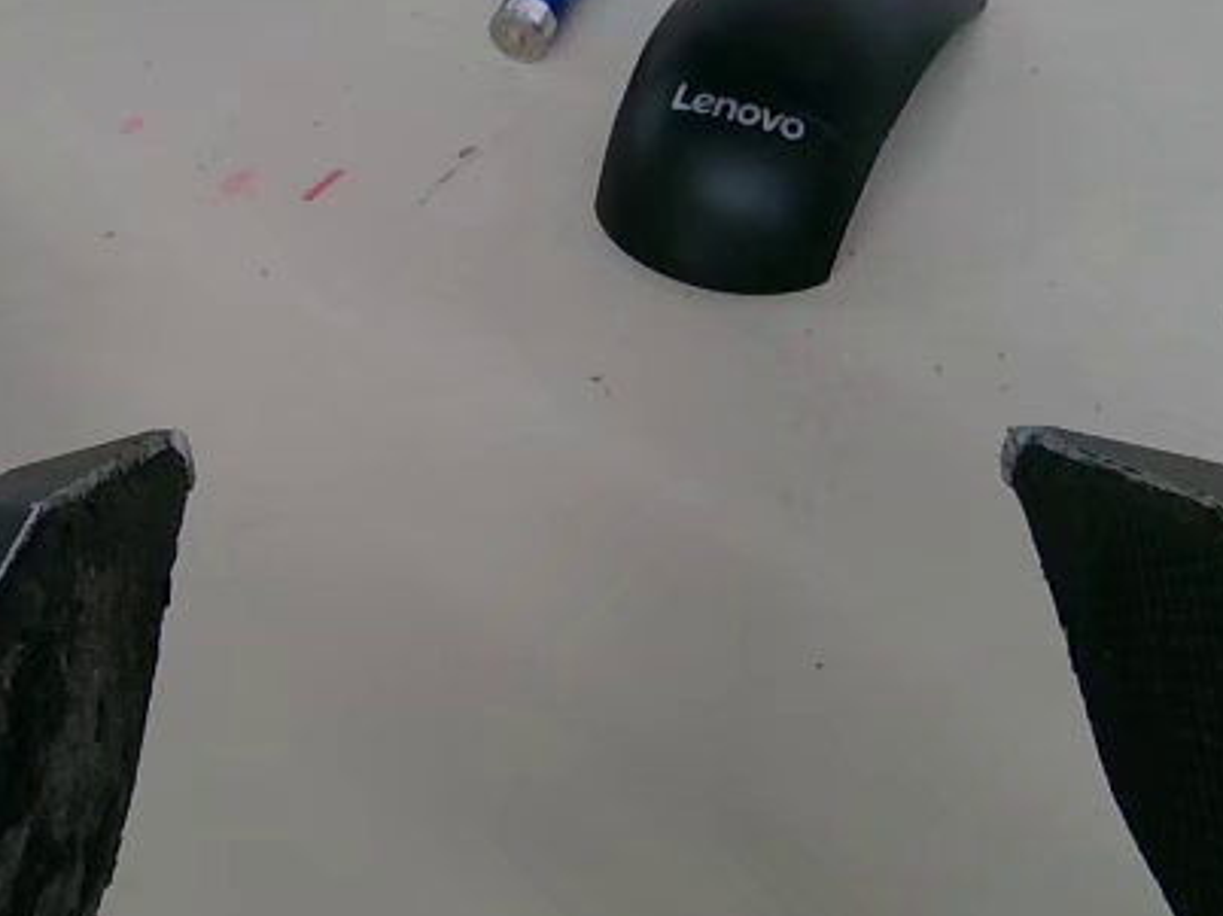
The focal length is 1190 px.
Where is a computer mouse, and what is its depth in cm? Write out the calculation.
Position in the image: (777, 74)
Opposite edges: (658, 31), (874, 156)
Size in the image = sqrt((874 - 658)^2 + (156 - 31)^2) = 250 px
True size: about 4.8 cm
Distance from the camera = focal length * true size / size in the image = 1190 * 4.8 / 250 = 22.8 cm
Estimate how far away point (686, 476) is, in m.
0.198
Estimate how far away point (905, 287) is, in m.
0.217
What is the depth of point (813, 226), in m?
0.214
